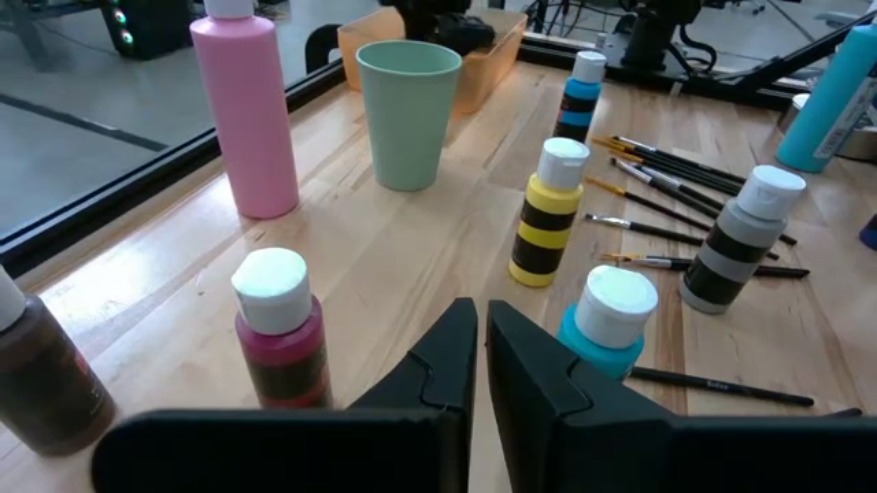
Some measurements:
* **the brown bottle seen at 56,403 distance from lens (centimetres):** 18.9
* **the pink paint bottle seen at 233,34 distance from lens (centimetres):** 26.4
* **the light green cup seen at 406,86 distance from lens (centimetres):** 32.4
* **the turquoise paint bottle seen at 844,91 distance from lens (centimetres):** 43.4
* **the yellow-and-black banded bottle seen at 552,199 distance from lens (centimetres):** 26.9
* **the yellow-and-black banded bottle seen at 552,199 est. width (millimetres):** 32
